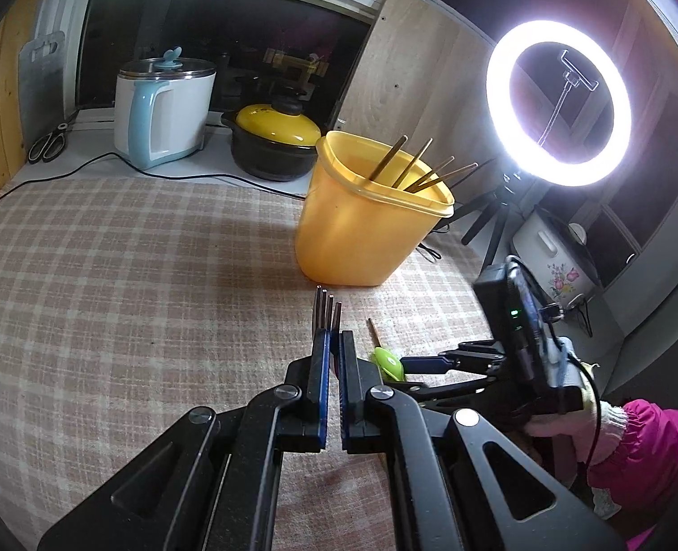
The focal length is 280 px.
Question: What distance separates the point at (x=530, y=126) from the fork at (x=327, y=310)? Roughly is fine. Reply in plain English.
Answer: The segment joining the point at (x=530, y=126) and the fork at (x=327, y=310) has a length of 39cm.

Question: Compare the depth of the point at (x=236, y=288) and the fork at (x=327, y=310); which is closer to the camera? Reply in plain English.
Answer: The point at (x=236, y=288) and the fork at (x=327, y=310) differ in depth, and the closer of them is the fork at (x=327, y=310).

Question: Estimate how far from the lens the point at (x=542, y=287) is. Roughly is fine. Reply in plain English.
Answer: The scene depth at the point at (x=542, y=287) is 51cm.

Question: How far is the point at (x=293, y=358) to the point at (x=542, y=287)? Roughly is fine. Reply in plain English.
Answer: Straight-line distance, the point at (x=293, y=358) to the point at (x=542, y=287): 58cm.

Question: How far into the scene is the point at (x=530, y=126), counting from the camera? Roughly is fine. Reply in plain English.
Answer: From the lens, the point at (x=530, y=126) is about 28cm away.

Question: Tell me the distance between the point at (x=483, y=68) and the point at (x=526, y=115). Roughly is fine. Reply in plain English.
Answer: The Euclidean distance from the point at (x=483, y=68) to the point at (x=526, y=115) measures 28cm.

Question: The point at (x=395, y=256) and the point at (x=236, y=288): distance? Roughly is fine. Reply in plain English.
Answer: The Euclidean distance from the point at (x=395, y=256) to the point at (x=236, y=288) measures 17cm.

